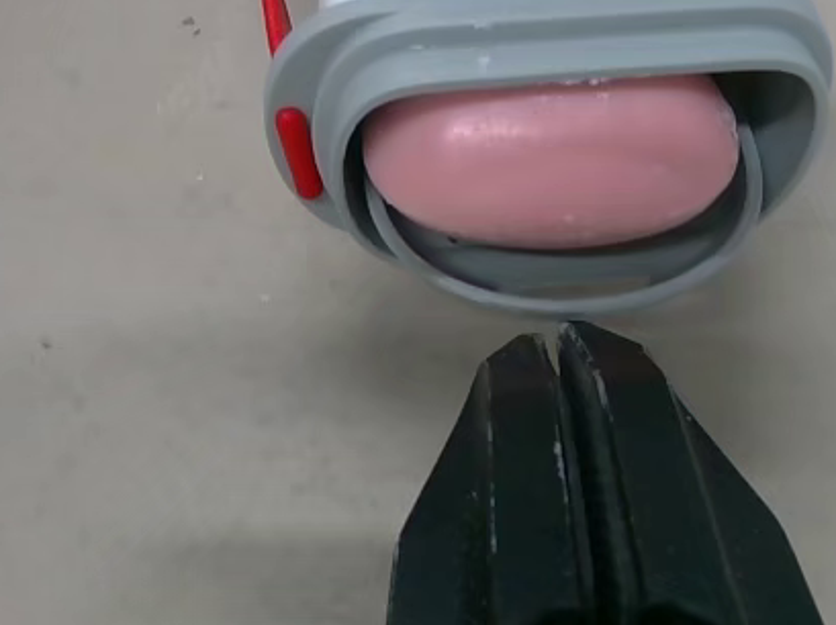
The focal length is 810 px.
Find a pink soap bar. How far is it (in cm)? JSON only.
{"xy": [548, 164], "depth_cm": 9.5}
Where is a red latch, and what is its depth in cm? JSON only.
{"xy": [276, 15], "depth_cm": 13.0}
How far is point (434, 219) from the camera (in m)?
0.099
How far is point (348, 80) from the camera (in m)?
0.096
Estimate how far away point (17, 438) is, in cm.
12.0
